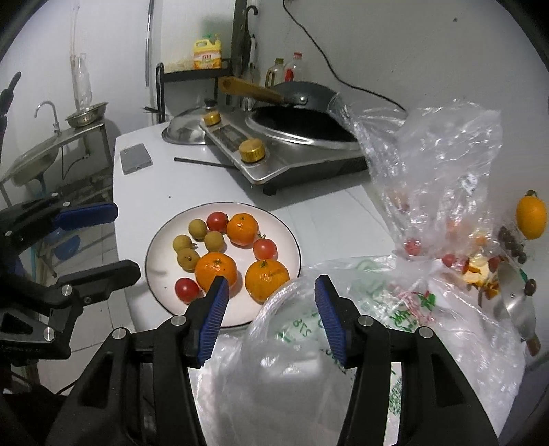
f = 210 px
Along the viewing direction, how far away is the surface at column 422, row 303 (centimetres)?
About 19.2 centimetres
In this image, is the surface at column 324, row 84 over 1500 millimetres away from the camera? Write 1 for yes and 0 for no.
0
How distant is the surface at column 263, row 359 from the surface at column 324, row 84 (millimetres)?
About 801 millimetres
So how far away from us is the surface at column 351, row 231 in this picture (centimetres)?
About 32.1 centimetres
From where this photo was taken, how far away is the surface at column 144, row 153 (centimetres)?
About 45.8 centimetres
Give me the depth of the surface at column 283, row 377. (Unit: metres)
About 0.161 metres
